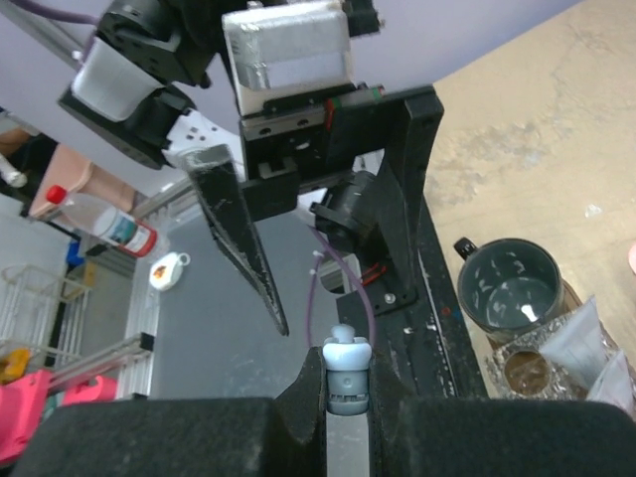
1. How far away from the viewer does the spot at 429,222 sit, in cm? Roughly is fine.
59 cm
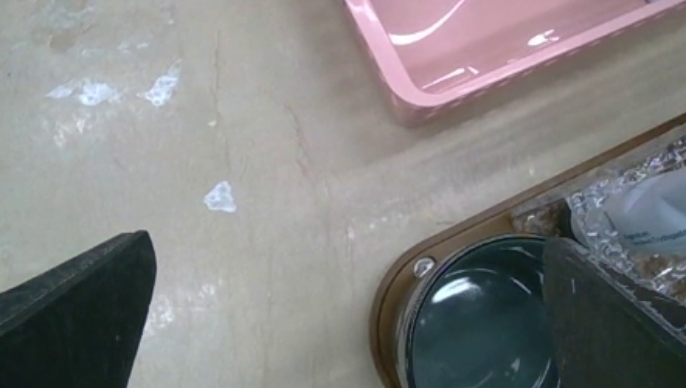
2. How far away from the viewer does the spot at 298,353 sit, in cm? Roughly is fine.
36 cm
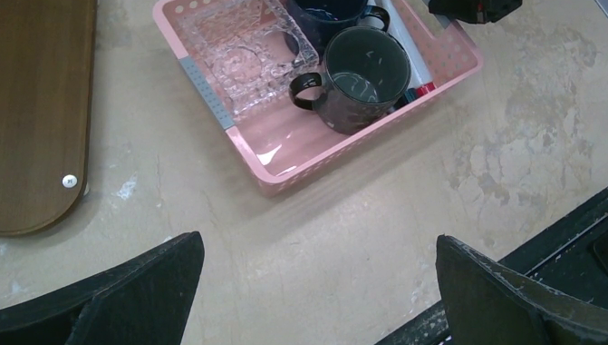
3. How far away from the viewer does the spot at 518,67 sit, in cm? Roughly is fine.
55 cm
